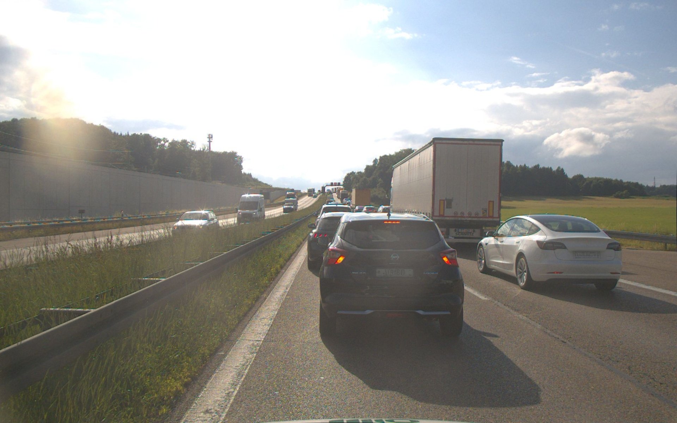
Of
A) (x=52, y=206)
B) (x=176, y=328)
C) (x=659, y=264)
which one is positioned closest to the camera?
(x=176, y=328)

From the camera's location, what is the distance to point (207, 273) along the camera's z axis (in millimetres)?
8409

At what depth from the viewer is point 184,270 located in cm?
736

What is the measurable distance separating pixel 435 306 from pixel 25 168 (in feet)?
158

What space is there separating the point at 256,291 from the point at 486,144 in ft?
43.6

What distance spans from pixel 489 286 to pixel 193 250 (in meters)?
5.82

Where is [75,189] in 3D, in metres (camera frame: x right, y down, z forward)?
(-26.00, -1.71, 55.21)

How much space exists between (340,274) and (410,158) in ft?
69.4

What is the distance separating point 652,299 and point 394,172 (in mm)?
24453

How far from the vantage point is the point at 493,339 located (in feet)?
22.0

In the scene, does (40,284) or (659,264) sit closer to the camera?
(40,284)

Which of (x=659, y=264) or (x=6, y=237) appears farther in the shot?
(x=6, y=237)

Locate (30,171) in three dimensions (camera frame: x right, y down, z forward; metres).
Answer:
(-25.81, -2.91, 46.84)

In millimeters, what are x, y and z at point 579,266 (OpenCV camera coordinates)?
(4324, 1023, 10469)

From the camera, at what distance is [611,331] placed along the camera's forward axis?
24.0 feet

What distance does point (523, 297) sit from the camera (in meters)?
10.1

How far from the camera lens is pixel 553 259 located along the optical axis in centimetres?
1061

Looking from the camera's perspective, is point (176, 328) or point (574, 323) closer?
point (176, 328)

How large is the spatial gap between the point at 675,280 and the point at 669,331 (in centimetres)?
628

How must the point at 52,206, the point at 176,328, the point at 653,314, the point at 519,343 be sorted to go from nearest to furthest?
the point at 176,328, the point at 519,343, the point at 653,314, the point at 52,206

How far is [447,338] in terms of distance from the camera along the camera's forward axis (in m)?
6.52

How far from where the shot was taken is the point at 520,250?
11589 millimetres

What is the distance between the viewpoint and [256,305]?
9.28 metres
